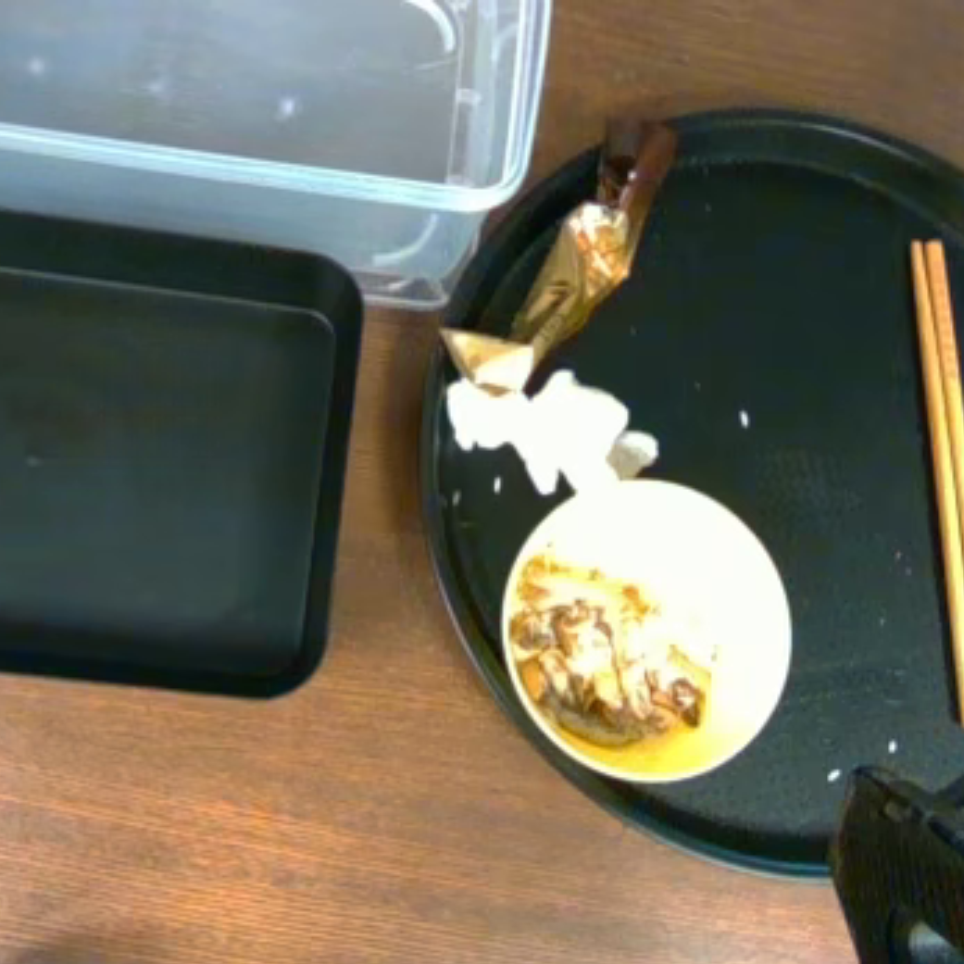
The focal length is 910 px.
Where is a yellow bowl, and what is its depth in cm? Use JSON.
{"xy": [637, 529], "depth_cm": 38.7}
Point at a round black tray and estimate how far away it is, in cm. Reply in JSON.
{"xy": [748, 343], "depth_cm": 44.4}
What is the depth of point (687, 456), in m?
0.430
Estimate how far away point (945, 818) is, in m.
0.079
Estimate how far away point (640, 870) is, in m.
0.396
